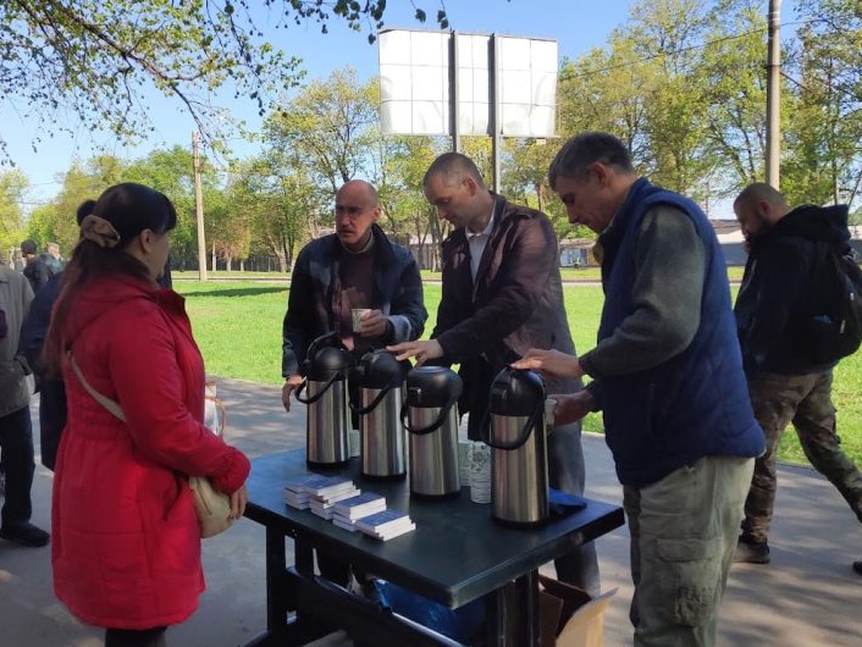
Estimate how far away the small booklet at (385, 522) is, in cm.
189.3
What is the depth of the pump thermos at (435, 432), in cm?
213.9
